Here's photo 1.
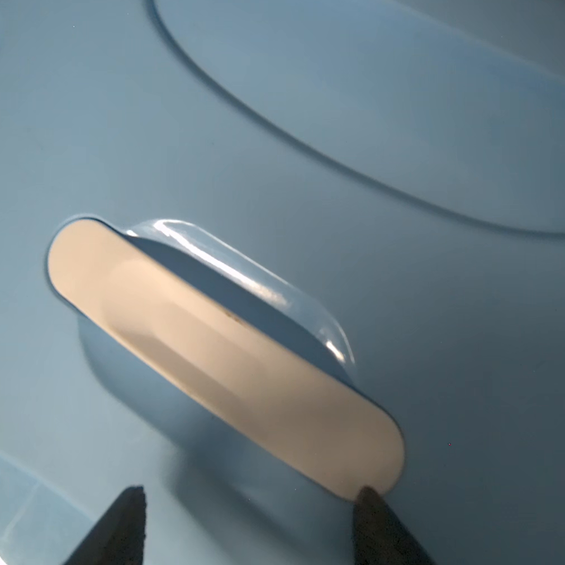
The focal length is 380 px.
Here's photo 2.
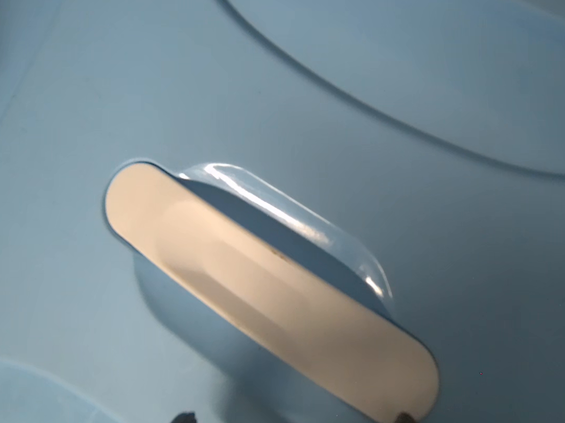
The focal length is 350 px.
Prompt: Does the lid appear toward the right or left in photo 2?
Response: right

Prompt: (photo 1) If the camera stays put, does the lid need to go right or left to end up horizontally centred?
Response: left

